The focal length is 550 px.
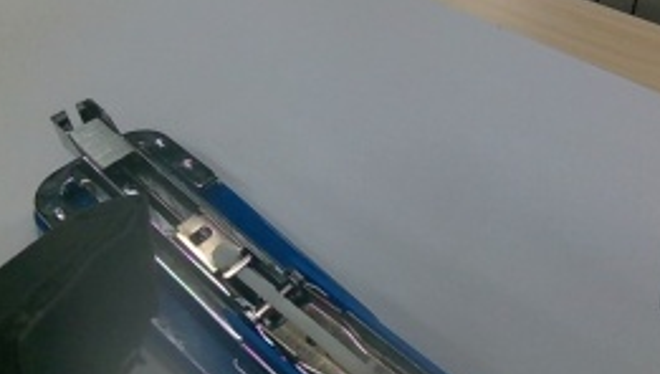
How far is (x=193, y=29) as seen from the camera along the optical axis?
0.296 m

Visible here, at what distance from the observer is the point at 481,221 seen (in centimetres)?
20.1

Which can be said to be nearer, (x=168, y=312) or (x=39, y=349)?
(x=39, y=349)

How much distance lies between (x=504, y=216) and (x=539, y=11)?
197 millimetres

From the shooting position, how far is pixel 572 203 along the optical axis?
0.205m

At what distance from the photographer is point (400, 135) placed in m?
0.234

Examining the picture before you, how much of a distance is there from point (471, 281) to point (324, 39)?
0.519 feet

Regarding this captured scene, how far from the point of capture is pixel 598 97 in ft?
0.810

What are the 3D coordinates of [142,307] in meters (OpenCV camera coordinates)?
(-0.029, 0.019, 0.086)

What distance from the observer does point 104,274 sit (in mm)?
75

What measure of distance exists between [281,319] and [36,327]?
85 millimetres

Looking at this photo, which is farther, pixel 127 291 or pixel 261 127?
pixel 261 127

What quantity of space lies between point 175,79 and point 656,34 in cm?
27.9

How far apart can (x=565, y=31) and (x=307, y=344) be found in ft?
0.895

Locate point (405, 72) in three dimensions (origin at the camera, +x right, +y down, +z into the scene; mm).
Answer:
(37, -56, 265)

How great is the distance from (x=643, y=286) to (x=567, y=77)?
0.384ft

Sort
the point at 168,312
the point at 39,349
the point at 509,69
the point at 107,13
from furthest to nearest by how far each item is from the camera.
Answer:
the point at 107,13
the point at 509,69
the point at 168,312
the point at 39,349

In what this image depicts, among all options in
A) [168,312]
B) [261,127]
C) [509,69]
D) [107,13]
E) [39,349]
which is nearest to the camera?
[39,349]

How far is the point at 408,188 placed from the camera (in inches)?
8.39

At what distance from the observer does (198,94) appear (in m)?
0.258

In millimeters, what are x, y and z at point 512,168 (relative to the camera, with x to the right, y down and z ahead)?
(74, -8, 219)

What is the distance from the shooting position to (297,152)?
0.229m

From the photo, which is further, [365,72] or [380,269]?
[365,72]
